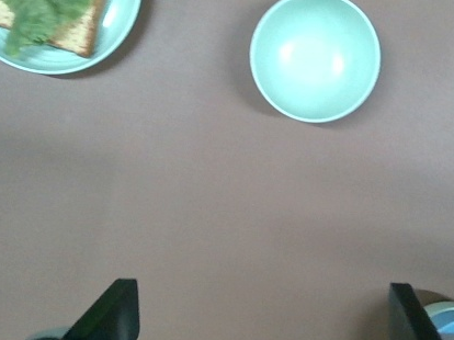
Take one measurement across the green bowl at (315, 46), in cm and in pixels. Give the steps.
Physical size ≈ 13.5 cm
Opposite edges: (250, 57), (379, 57)
Size in pixels = 379 − 250 = 129 px
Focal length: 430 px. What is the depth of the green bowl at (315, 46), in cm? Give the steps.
Depth = focal length × physical size ÷ size in pixels = 430 × 13.5 ÷ 129 = 45.0 cm
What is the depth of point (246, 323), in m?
0.523
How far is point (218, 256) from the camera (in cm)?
51.3
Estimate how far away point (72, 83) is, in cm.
48.3
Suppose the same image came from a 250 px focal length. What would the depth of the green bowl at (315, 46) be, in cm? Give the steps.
Depth = focal length × physical size ÷ size in pixels = 250 × 13.5 ÷ 129 = 26.2 cm
